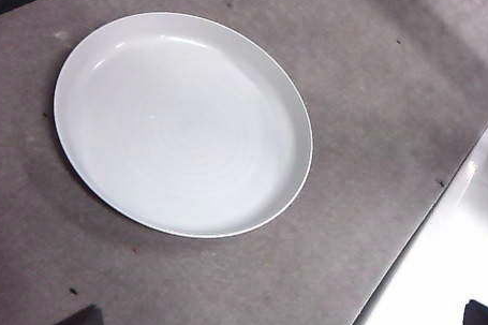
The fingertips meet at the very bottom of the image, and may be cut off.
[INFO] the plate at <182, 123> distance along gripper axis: 25.7 centimeters.
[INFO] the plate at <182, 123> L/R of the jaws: Left.
